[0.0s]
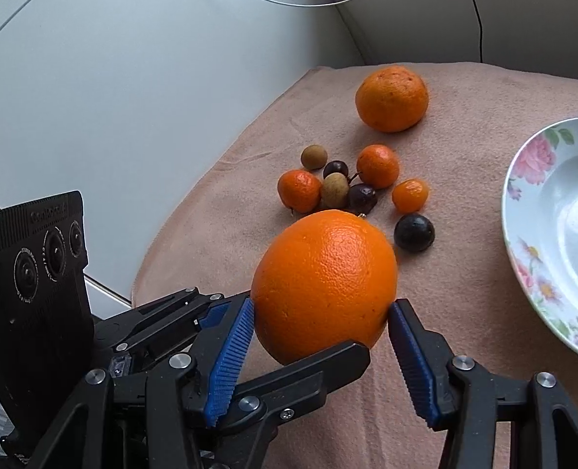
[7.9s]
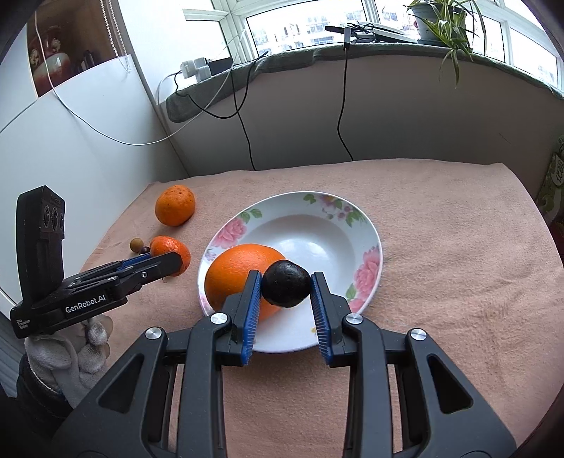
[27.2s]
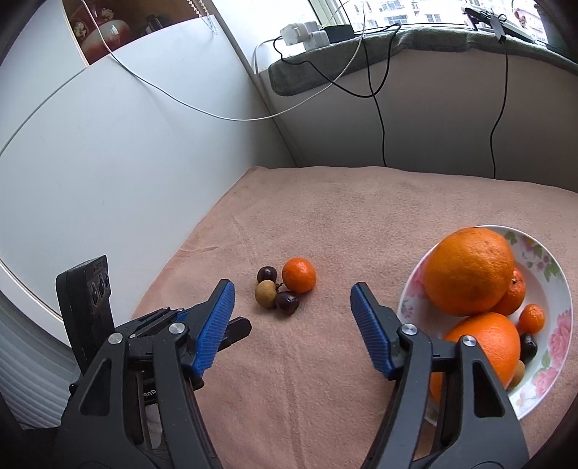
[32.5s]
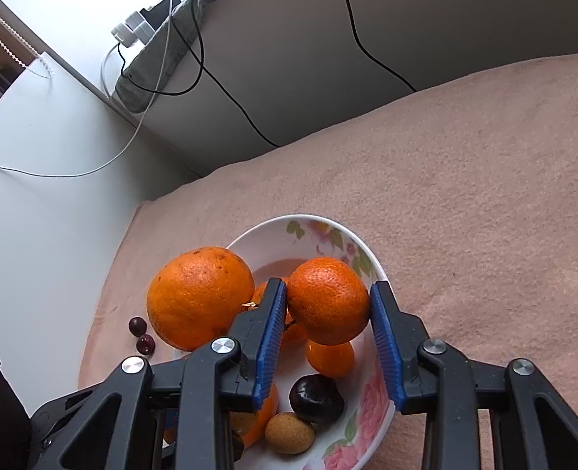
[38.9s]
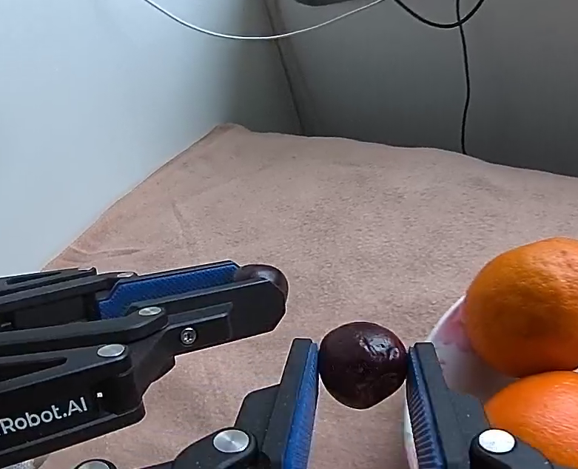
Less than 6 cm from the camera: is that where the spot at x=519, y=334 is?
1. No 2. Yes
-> 1. No
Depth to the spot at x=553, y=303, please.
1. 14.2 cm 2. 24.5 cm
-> 1. 14.2 cm
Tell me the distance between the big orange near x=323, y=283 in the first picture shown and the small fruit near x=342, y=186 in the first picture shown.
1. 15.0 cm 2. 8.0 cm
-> 1. 15.0 cm
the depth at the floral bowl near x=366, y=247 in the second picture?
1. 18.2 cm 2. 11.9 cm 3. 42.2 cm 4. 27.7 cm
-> 1. 18.2 cm
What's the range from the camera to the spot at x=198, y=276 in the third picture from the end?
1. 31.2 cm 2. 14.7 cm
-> 1. 31.2 cm
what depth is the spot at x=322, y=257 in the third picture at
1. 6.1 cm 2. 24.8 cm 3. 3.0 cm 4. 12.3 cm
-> 2. 24.8 cm
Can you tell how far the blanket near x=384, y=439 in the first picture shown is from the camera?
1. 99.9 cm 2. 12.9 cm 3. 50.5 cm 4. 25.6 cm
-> 2. 12.9 cm
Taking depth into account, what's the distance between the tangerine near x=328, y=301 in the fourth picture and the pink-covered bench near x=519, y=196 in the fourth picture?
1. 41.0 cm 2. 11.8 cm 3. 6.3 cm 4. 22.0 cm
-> 2. 11.8 cm
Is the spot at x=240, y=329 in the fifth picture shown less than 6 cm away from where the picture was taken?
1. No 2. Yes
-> 1. No
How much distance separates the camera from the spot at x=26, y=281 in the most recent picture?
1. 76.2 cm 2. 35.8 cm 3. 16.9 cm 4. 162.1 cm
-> 3. 16.9 cm
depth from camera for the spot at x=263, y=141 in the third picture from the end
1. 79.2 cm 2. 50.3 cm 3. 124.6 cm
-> 2. 50.3 cm
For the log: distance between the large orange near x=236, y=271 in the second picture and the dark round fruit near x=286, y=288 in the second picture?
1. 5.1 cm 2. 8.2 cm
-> 1. 5.1 cm
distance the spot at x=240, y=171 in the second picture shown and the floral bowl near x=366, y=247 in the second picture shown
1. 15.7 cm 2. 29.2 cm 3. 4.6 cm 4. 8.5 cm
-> 2. 29.2 cm
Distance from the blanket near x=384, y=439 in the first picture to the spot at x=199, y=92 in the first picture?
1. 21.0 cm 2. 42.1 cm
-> 2. 42.1 cm
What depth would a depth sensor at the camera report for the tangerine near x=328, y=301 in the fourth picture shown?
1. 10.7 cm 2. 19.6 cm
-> 1. 10.7 cm
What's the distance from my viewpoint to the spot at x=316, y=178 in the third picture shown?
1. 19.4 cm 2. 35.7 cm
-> 2. 35.7 cm
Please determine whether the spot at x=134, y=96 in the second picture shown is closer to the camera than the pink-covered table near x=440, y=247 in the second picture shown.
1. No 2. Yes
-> 1. No
